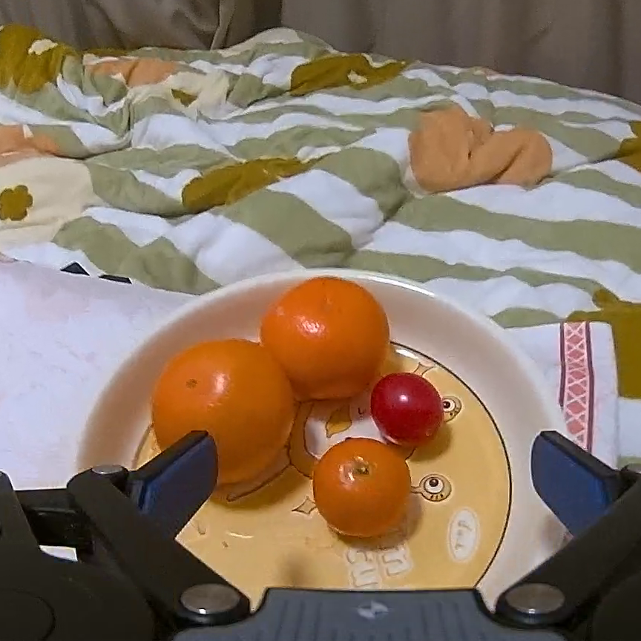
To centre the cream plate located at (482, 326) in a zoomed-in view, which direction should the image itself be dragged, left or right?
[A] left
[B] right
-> [A]
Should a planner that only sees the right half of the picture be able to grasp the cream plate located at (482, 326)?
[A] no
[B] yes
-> [B]
